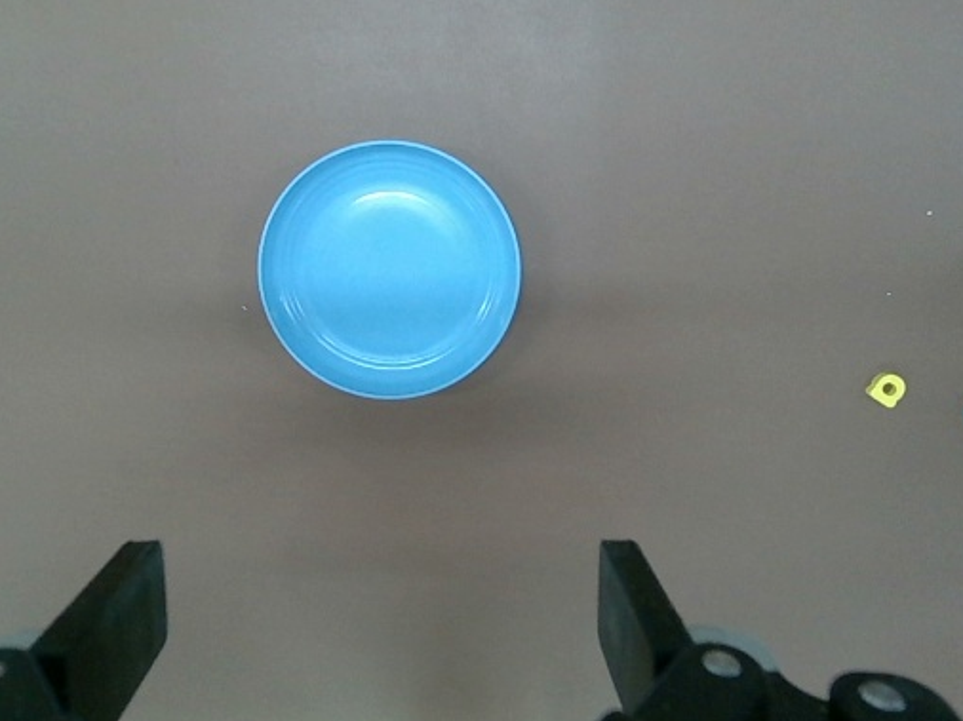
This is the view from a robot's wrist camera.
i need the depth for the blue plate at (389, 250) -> 569 millimetres.
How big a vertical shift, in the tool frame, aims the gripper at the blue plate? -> 48 millimetres up relative to the gripper axis.
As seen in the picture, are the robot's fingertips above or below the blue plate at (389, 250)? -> The robot's fingertips appear below the blue plate at (389, 250) in the picture.
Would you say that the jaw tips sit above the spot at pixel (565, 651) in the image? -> Yes.
